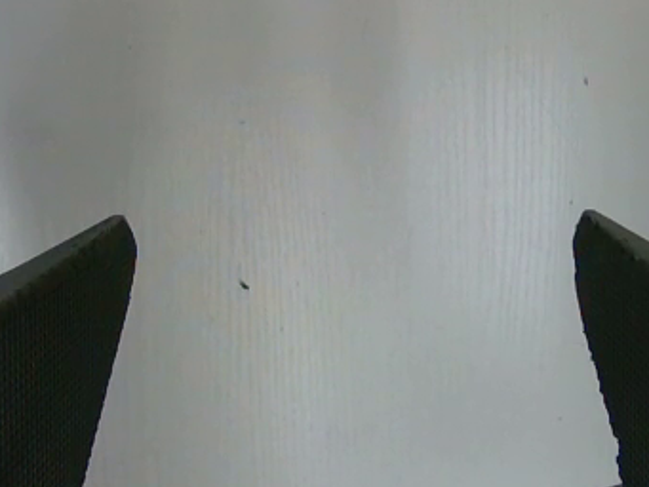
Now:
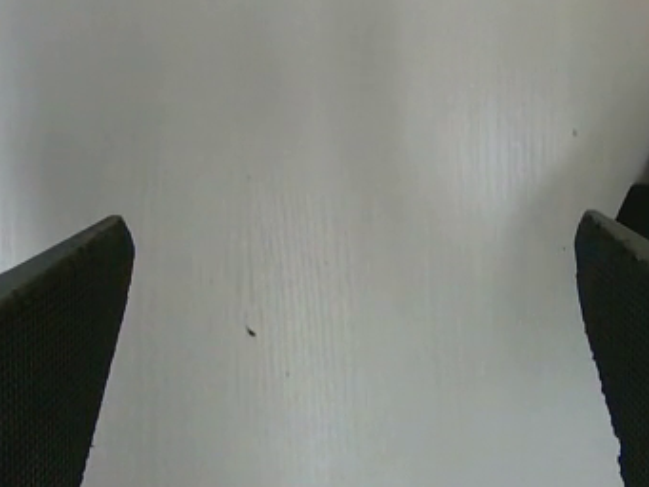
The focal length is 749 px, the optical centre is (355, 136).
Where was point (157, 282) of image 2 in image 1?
[144, 231]
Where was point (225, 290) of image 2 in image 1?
[217, 240]
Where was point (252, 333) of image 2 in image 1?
[245, 286]
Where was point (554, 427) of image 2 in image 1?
[555, 385]
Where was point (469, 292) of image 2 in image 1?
[472, 246]
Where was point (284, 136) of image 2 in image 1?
[281, 77]
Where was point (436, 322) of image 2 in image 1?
[437, 277]
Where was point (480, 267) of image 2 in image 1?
[484, 220]
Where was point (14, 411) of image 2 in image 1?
on the gripper
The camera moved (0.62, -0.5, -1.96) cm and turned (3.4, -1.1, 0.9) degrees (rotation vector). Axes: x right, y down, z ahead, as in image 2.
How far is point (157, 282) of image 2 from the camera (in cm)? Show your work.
Same point in image 1: (144, 231)
Lens distortion: small
With the camera's turn undone = (144, 231) rotated by (-3.4, 1.1, -0.9) degrees = (159, 279)
Disparity in y = 279 − 282 = -3 px, too small to triangulate
Estimated depth ≈ 29.2 cm
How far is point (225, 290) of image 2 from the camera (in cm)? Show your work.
Same point in image 1: (217, 240)
Lens distortion: small
With the camera's turn undone = (217, 240) rotated by (-3.4, 1.1, -0.9) degrees = (233, 287)
Disparity in x = 233 − 225 = 8 px, too small to triangulate
Estimated depth ≈ 30.3 cm
